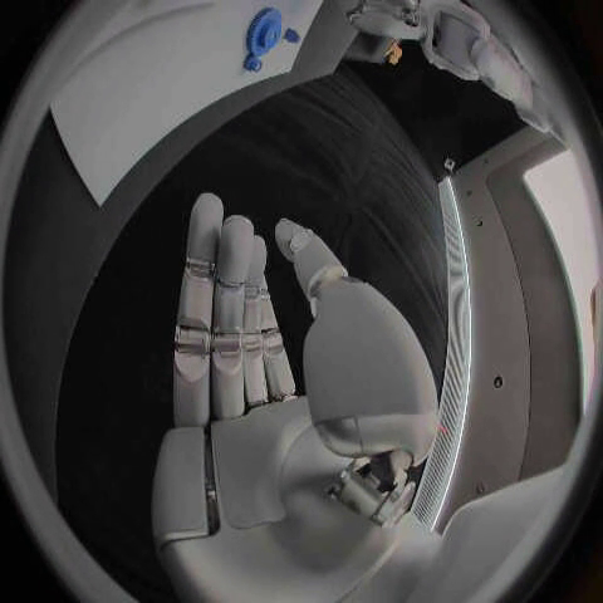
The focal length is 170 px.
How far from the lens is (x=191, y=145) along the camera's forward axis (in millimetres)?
176

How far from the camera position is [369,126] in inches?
43.53

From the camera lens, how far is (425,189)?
139.4 centimetres

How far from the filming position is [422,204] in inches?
49.84

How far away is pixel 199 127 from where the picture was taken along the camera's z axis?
16.4 centimetres

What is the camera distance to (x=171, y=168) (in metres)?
0.169

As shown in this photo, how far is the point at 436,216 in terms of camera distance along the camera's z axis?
54.89 inches
